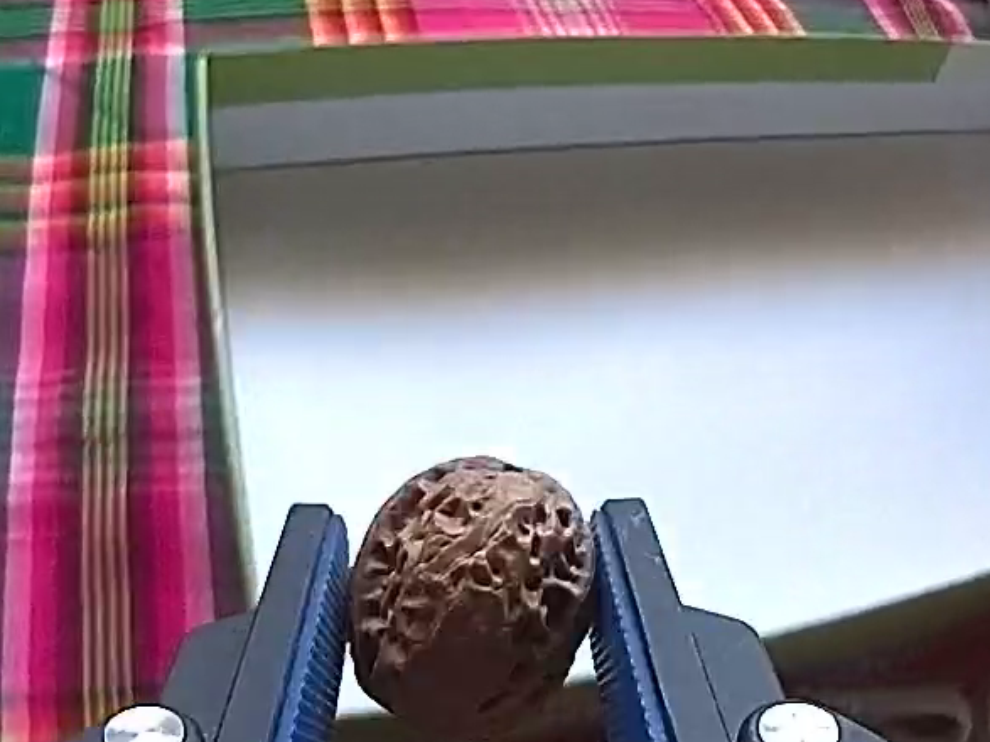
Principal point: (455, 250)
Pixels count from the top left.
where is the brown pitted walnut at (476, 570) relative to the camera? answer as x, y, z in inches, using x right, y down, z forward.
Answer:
0.1, 1.2, 4.1
